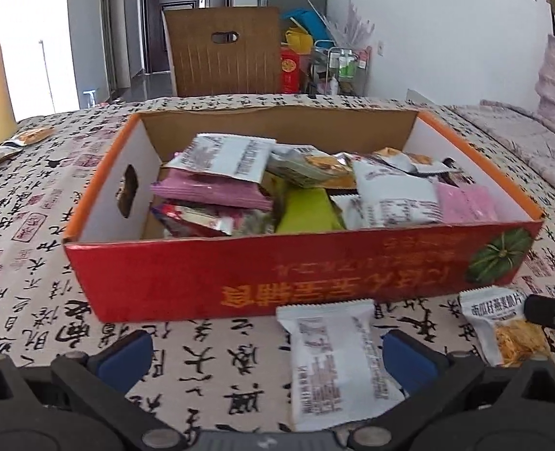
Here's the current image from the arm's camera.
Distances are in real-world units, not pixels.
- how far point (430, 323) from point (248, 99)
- 52.9 centimetres.
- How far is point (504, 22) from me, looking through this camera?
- 83.5 centimetres.
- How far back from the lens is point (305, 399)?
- 17.5 centimetres.
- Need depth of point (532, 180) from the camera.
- 43.8 centimetres.
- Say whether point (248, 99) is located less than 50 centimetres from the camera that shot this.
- Nope.
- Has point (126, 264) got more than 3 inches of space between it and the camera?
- Yep.
